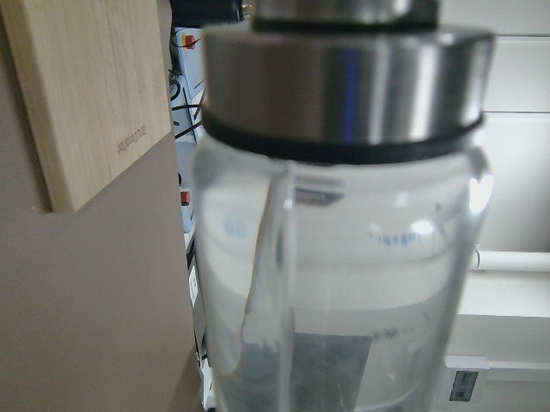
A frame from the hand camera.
* **closest to lens, the spot at 178,206 or the spot at 74,112:** spot at 74,112
* **closest to lens, the spot at 158,393 or the spot at 157,60:** spot at 157,60
* **closest to lens, the spot at 27,339 or the spot at 164,252:** spot at 27,339
* **sensor-to-spot at 167,143 distance (mm):** 534
* **dist the spot at 178,206 to the spot at 167,143 (mm):** 106
